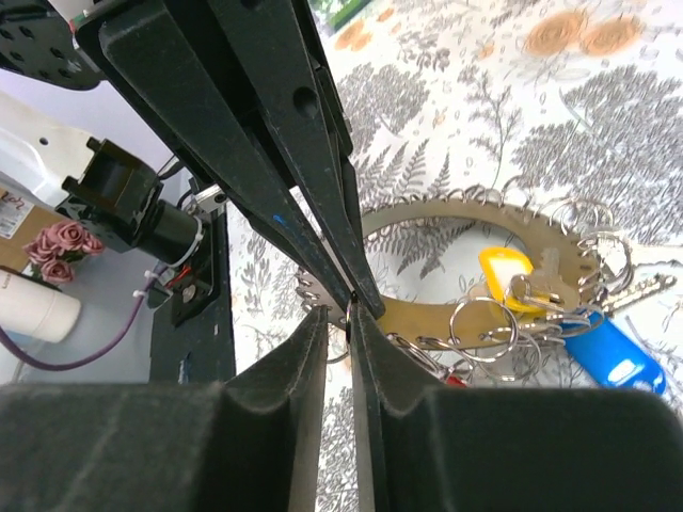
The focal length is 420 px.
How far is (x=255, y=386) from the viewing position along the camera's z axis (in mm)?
76

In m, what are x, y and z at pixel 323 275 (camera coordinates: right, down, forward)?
(-0.006, 0.005, 0.149)

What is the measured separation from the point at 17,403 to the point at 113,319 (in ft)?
1.993

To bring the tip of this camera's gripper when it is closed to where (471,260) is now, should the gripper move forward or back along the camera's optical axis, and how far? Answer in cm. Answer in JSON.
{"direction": "forward", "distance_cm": 9.7}

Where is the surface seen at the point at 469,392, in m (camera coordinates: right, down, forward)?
(0.010, 0.011, 0.034)

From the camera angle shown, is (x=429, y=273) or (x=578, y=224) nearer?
(x=578, y=224)

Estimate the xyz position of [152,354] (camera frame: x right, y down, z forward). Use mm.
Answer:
(-203, 101, 446)

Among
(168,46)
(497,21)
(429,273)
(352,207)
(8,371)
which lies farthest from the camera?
(8,371)

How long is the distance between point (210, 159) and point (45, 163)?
1.013ft

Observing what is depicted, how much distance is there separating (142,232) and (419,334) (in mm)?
359

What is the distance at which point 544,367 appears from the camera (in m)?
0.193

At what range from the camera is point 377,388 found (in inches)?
2.99

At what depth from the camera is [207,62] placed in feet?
0.415

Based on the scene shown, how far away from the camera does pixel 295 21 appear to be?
0.123 m

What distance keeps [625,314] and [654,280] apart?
19 millimetres

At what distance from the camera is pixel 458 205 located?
0.740 ft

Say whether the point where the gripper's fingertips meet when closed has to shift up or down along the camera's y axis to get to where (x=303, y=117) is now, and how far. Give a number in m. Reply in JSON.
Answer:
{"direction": "up", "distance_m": 0.066}

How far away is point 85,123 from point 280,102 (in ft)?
2.250

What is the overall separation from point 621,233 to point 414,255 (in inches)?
4.58

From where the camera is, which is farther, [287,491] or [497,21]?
[497,21]

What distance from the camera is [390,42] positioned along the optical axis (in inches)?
16.95

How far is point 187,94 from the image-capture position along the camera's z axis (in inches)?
4.91

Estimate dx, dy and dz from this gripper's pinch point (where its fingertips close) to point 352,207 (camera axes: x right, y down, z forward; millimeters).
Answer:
(6, -42, 33)

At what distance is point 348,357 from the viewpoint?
0.890ft

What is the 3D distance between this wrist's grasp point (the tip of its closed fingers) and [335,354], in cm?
13.6

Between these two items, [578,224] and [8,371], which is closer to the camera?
[578,224]

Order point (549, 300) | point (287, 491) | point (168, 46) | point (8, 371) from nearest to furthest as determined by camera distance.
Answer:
point (287, 491) < point (168, 46) < point (549, 300) < point (8, 371)
